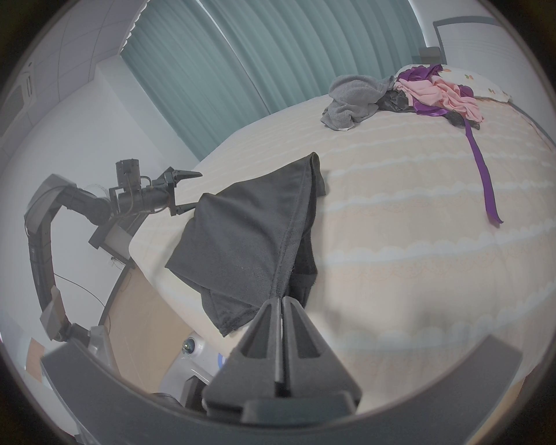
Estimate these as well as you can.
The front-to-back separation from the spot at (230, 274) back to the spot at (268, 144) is 333 mm.
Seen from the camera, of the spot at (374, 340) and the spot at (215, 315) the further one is the spot at (215, 315).
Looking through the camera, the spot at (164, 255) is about 325 mm away.
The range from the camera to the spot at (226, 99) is 1425 mm.
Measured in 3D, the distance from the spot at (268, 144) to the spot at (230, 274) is 475 mm.
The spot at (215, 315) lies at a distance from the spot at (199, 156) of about 2843 mm.
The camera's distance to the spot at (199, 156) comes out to 2328 mm.
